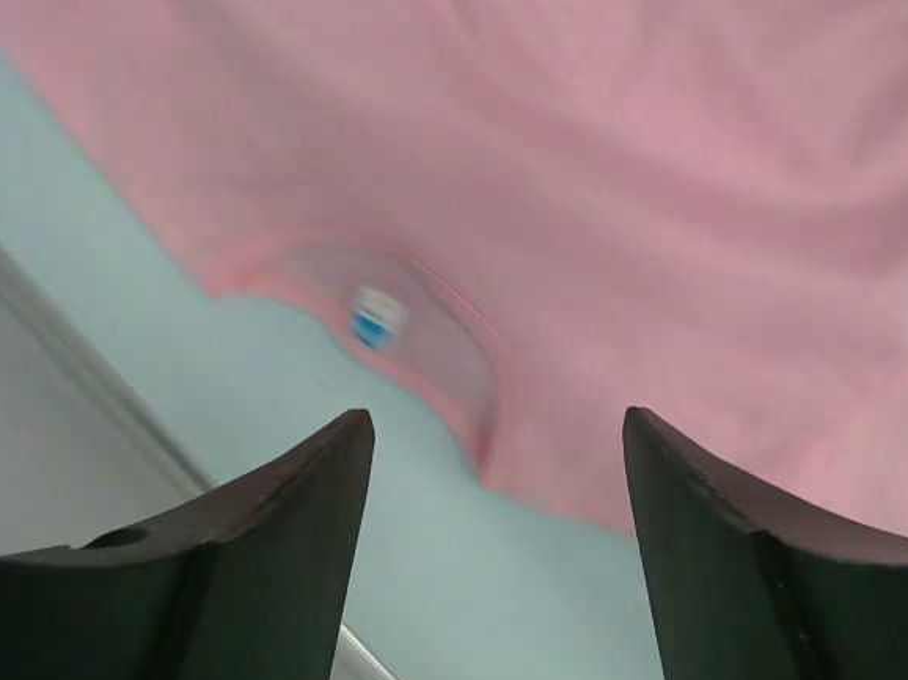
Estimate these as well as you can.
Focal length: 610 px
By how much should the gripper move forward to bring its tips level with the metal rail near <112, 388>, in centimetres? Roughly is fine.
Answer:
About 14 cm
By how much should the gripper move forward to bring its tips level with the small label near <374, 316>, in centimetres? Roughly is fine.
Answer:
About 14 cm
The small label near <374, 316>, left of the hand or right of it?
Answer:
Left
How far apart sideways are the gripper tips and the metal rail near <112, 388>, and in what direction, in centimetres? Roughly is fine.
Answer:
Left by 24 cm
